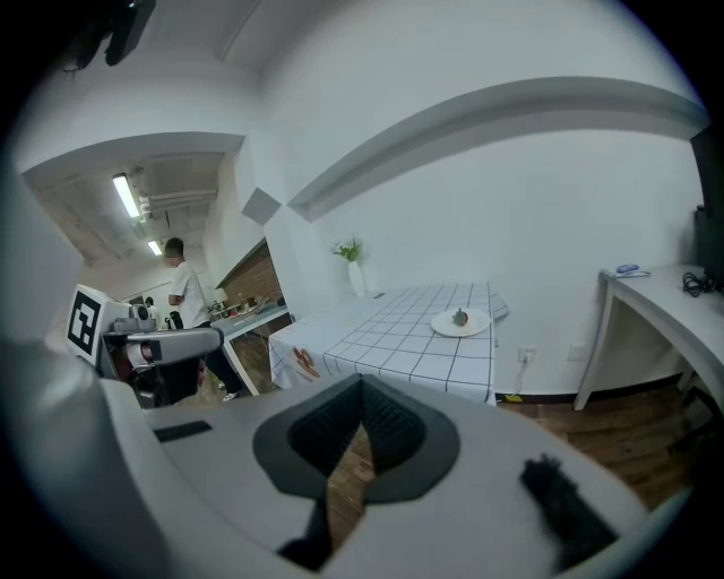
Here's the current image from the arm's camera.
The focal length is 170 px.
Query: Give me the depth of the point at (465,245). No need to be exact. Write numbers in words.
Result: Sixty-six centimetres
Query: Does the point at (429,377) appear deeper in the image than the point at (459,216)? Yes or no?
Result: No
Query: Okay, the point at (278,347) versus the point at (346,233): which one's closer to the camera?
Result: The point at (278,347)
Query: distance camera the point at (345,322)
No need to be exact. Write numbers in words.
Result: Sixty-three centimetres
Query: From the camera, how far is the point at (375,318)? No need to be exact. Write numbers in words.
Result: Sixty centimetres
